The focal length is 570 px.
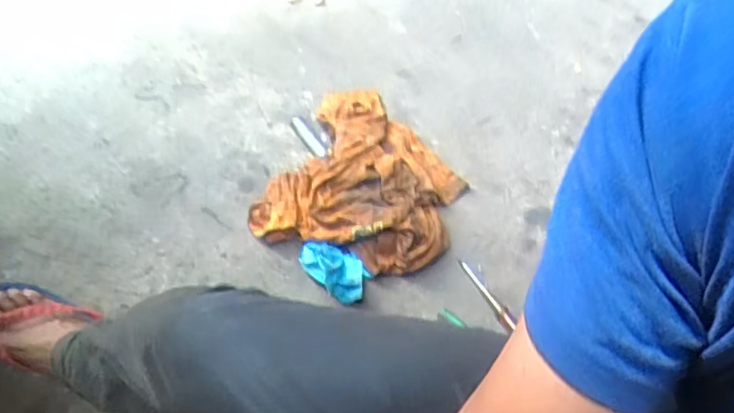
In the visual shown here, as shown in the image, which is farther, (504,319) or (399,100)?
(399,100)

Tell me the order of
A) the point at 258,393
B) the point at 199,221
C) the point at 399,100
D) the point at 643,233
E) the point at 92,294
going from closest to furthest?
1. the point at 643,233
2. the point at 258,393
3. the point at 92,294
4. the point at 199,221
5. the point at 399,100

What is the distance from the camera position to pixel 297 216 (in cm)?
87.3

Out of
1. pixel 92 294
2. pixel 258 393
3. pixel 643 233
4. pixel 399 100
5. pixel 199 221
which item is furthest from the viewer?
pixel 399 100

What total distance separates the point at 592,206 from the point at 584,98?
942 mm

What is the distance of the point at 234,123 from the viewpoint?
102.2 centimetres

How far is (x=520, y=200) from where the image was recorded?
3.135 feet

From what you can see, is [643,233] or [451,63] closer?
[643,233]

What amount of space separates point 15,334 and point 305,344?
1.773 feet

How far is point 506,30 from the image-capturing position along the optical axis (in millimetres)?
1163

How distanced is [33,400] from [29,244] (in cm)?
24.8

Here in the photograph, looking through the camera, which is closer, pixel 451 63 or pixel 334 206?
pixel 334 206

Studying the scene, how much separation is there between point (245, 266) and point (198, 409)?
470 mm

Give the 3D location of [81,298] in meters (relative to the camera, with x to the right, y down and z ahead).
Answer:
(-0.429, 0.139, 0.851)

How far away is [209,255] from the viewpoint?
888mm

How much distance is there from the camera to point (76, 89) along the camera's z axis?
1037 mm

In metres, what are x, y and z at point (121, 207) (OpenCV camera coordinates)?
(-0.402, 0.002, 0.923)

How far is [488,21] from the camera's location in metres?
1.179

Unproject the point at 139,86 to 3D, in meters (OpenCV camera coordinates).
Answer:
(-0.417, -0.220, 1.036)

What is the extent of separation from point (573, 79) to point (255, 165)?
25.80 inches

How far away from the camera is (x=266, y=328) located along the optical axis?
39.7 cm

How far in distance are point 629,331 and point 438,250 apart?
0.634m

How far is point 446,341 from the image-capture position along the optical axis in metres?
0.439
